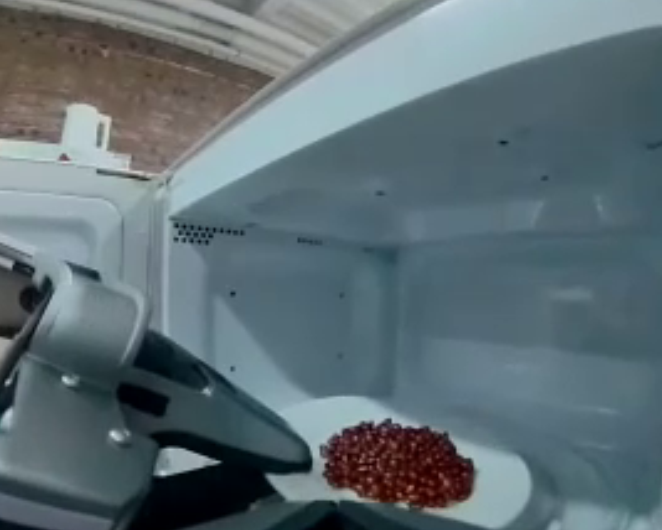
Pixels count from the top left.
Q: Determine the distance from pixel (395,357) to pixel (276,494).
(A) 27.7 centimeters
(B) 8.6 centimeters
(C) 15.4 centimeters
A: (A) 27.7 centimeters
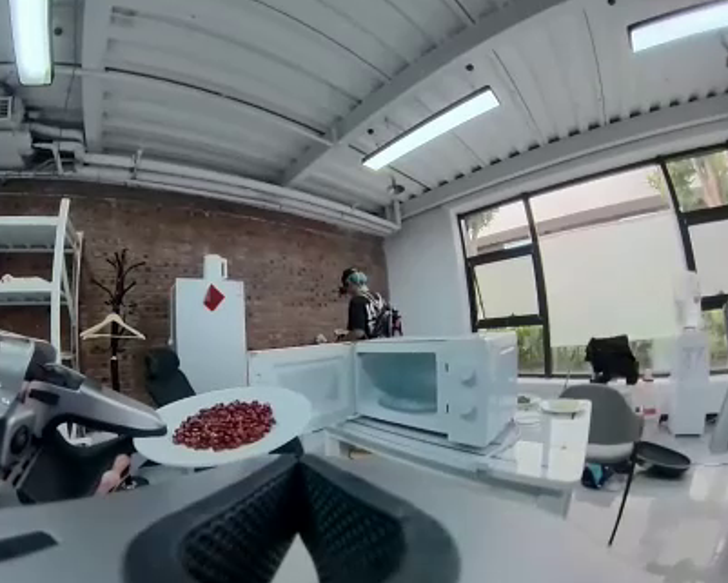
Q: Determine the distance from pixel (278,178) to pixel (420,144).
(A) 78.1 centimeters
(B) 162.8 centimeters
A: (B) 162.8 centimeters
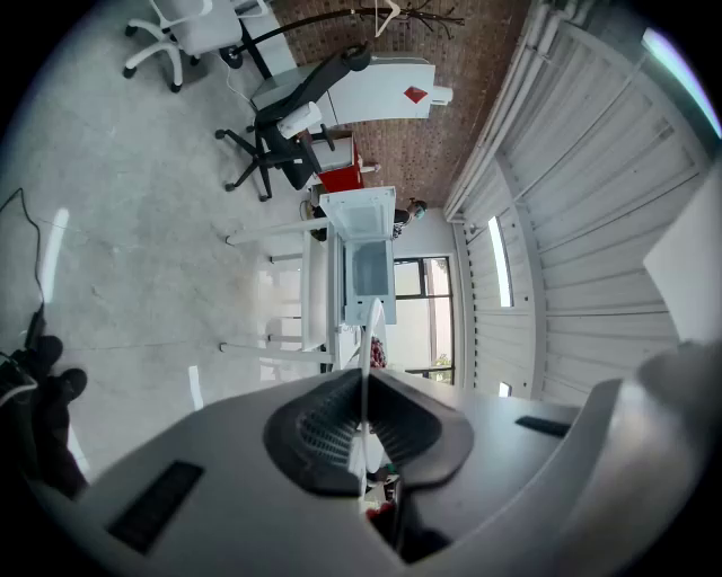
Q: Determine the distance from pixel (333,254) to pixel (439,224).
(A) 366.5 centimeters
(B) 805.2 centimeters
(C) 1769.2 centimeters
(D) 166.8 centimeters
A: (A) 366.5 centimeters
